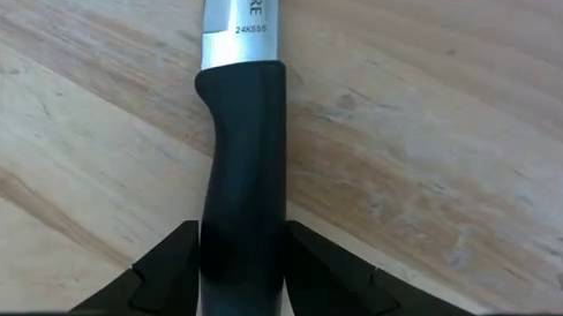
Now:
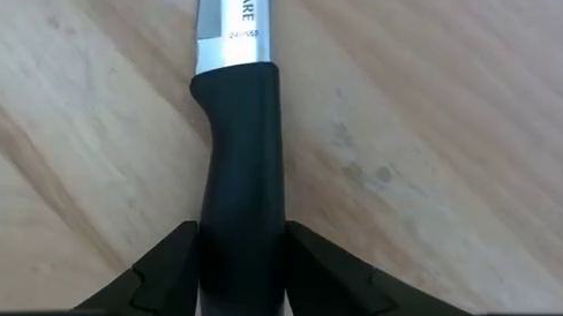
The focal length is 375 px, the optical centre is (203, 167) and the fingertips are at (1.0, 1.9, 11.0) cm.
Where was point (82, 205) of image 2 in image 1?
[83, 224]
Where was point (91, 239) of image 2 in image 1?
[101, 250]
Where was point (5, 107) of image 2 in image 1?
out of view
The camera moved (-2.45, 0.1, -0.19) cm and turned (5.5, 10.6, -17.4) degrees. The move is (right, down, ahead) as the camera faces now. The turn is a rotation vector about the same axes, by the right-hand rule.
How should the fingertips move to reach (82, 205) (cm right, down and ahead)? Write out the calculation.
Match in image 1: (83, 224)
Lens distortion: small
Corrected for the turn = (83, 224) rotated by (-5.5, -10.6, 17.4) degrees = (-20, 214)
Shift in x = -20 - 82 = -102 px
Pixels from centre = -20 - 203 = -223 px
Depth = (focal length * move right - pixels from centre * move ahead) / shift = (375 * (-2.45) - (-223) * (-0.19)) / (-102) = (-918.75 - 42.37) / (-102) = -961.12 / (-102) = 9.4 cm
Right of the camera = (x - centre x) * depth / focal length = (82 - 203) * 9.4 / 375 = -3.0 cm
Down from the camera = (y - centre y) * depth / focal length = (205 - 167) * 9.4 / 375 = 1.0 cm
Offset = (right, down, depth) - fingertips = (-3.0, 1.0, 9.4) - (1.0, 1.9, 11.0) = (-4.0, -0.9, -1.6) cm
Between the fingers? maybe
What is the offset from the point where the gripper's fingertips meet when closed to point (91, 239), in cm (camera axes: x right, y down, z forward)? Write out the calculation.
Match in image 1: (101, 250)
Lens distortion: small
Corrected for the turn = (101, 250) rotated by (-5.5, -10.6, 17.4) degrees = (-10, 247)
Shift in x = -10 - 91 = -101 px
Pixels from centre = -10 - 203 = -213 px
Depth = (focal length * move right - pixels from centre * move ahead) / shift = (375 * (-2.45) - (-213) * (-0.19)) / (-101) = (-918.75 - 40.47) / (-101) = -959.22 / (-101) = 9.5 cm
Right of the camera = (x - centre x) * depth / focal length = (91 - 203) * 9.5 / 375 = -2.8 cm
Down from the camera = (y - centre y) * depth / focal length = (239 - 167) * 9.5 / 375 = 1.8 cm
Offset = (right, down, depth) - fingertips = (-2.8, 1.8, 9.5) - (1.0, 1.9, 11.0) = (-3.8, -0.1, -1.5) cm
Between the fingers? maybe
